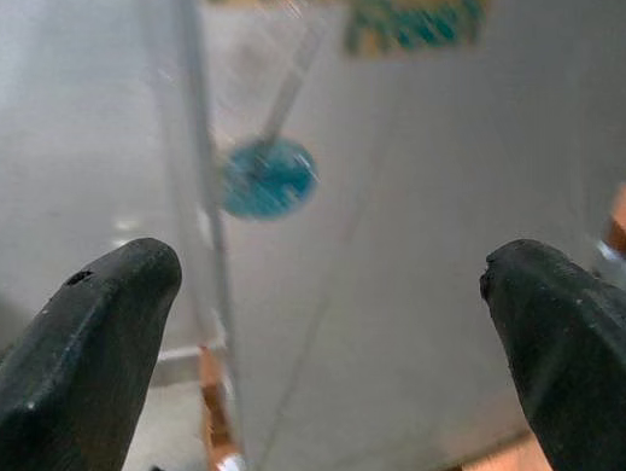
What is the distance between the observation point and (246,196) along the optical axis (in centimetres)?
39.1

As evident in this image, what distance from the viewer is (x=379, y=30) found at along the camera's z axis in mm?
357

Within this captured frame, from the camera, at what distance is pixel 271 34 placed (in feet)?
1.101

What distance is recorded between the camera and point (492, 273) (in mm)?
102

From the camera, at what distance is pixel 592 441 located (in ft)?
0.233

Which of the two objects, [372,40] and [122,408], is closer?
[122,408]

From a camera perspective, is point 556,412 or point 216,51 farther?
point 216,51

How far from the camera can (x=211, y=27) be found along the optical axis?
32.4cm

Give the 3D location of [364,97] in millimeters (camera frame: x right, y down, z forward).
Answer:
(40, -107, 378)

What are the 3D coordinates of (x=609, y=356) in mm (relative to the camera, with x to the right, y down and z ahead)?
(40, 16, 67)

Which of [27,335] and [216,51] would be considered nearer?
[27,335]

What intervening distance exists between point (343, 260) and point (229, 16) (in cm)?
22.9

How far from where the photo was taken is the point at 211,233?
43.3 centimetres

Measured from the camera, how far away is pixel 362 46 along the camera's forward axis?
1.175 ft

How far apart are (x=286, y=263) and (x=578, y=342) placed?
0.369 meters

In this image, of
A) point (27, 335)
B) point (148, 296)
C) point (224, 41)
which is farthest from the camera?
point (224, 41)

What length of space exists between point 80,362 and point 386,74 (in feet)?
1.157

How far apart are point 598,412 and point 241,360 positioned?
43.9cm

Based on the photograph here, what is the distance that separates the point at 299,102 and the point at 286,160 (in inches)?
1.82

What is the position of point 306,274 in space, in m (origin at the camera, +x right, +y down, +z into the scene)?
(-0.006, 0.036, 0.450)

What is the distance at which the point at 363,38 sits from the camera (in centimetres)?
35.5

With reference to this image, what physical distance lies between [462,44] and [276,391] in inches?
14.78

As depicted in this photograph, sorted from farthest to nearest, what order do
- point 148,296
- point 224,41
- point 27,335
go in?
point 224,41, point 148,296, point 27,335
